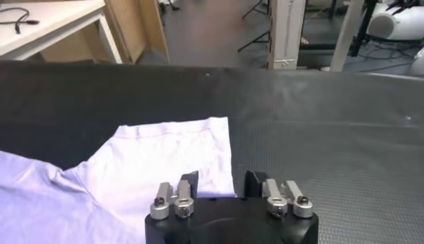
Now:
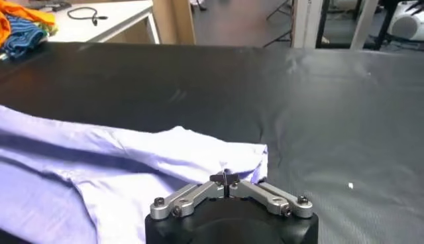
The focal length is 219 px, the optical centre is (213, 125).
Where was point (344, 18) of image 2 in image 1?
[320, 18]
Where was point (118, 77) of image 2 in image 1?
[10, 125]
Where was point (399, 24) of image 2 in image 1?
[375, 23]
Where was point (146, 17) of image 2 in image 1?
[97, 21]
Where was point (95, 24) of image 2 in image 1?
[18, 32]
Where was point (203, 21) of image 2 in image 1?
[176, 22]
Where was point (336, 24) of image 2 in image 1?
[313, 24]
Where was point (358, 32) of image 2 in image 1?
[344, 34]
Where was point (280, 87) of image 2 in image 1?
[270, 148]
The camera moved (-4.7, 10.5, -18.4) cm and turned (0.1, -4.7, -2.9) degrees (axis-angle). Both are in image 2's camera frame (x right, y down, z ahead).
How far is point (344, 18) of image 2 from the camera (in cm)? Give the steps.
In image 1: (320, 18)
Lens distortion: small
Corrected for the turn = (320, 18) rotated by (-0.1, 4.7, 2.9) degrees = (349, 20)
Shift in x = 349 - 344 = 5 px, too small to triangulate
Estimated depth ≈ 274.4 cm
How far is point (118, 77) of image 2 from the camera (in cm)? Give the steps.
In image 1: (10, 125)
Lens distortion: small
Corrected for the turn = (10, 125) rotated by (-0.1, 4.7, 2.9) degrees = (41, 116)
Shift in x = 41 - 118 = -77 px
Pixels from centre = 41 - 213 = -172 px
Depth = (focal length · move right - pixels from centre · move ahead) / shift = (219 · (-4.7) - (-172) · (-18.4)) / (-77) = (-1029.3 - 3164.8) / (-77) = -4194.1 / (-77) = 54.5 cm
